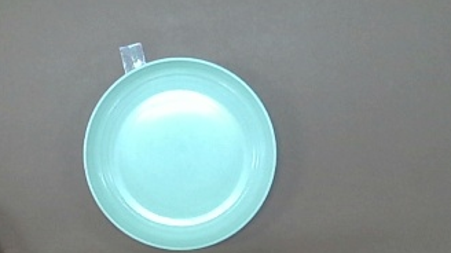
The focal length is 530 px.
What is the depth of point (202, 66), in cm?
54.3
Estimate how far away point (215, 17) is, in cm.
55.3
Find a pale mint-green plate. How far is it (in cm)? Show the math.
Position in the image: (180, 143)
Edges: (84, 154), (275, 154)
Size in the image = 275 − 84 = 191 px
Actual size ≈ 19.7 cm
Depth = focal length × actual size / size in the image = 530 × 19.7 / 191 = 54.7 cm
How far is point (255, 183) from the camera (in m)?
0.557
